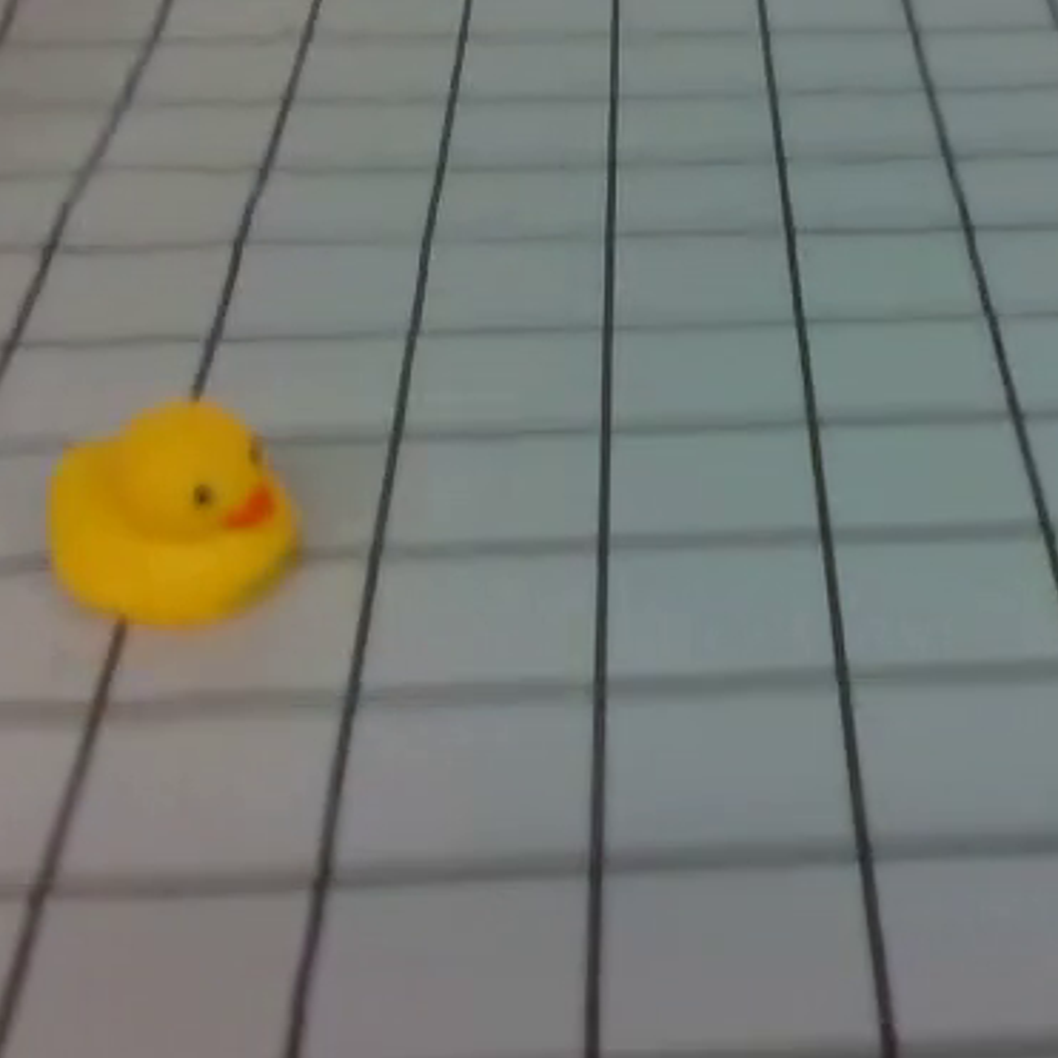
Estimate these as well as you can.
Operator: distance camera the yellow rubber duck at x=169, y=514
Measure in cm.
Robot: ~28 cm
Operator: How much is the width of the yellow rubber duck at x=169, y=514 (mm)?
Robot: ~39 mm
